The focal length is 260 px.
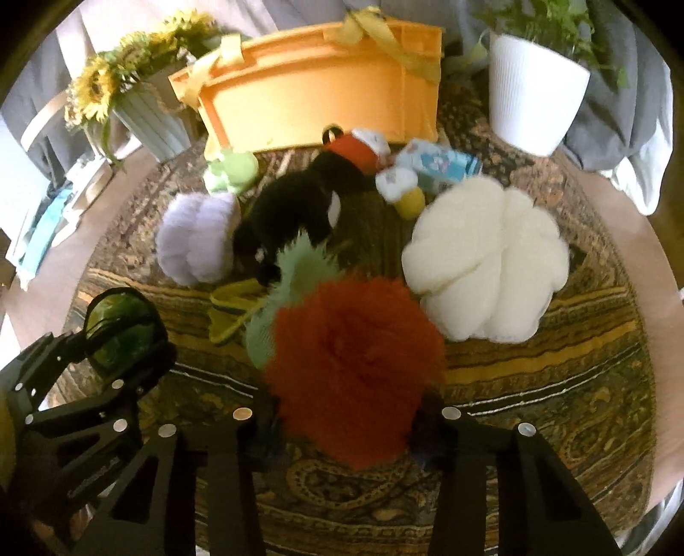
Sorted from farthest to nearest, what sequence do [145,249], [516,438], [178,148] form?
1. [178,148]
2. [145,249]
3. [516,438]

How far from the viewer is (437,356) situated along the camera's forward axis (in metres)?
0.09

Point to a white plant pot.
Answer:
(530, 94)

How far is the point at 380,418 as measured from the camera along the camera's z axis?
0.09 m

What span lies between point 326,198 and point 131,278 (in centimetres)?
22.6

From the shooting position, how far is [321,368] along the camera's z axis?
0.291ft

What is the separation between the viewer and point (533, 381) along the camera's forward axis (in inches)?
5.11

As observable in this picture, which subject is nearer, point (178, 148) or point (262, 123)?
point (262, 123)

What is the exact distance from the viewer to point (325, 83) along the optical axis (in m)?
0.20

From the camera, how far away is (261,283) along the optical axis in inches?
6.02

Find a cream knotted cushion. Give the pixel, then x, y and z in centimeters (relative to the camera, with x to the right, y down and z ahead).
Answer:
[487, 257], at (6.9, -1.8, 11.3)

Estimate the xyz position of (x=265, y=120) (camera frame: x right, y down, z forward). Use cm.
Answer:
(-9.2, -19.8, 24.4)

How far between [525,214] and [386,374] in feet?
0.38

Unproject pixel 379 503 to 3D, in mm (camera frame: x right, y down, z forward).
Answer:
(19, 115, 110)

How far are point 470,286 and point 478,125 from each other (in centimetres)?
31.5

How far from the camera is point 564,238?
0.587ft

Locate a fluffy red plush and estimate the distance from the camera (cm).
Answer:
(355,355), 8.9 cm

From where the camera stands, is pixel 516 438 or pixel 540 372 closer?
pixel 516 438

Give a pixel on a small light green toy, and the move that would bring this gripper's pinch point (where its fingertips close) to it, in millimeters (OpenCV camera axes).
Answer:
(231, 171), offset (-114, -157, 94)

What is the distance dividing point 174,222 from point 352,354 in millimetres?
164

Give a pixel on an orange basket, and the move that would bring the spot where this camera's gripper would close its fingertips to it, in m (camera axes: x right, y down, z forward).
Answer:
[316, 99], offset (-0.031, -0.239, 0.089)

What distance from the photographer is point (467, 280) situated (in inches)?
4.48
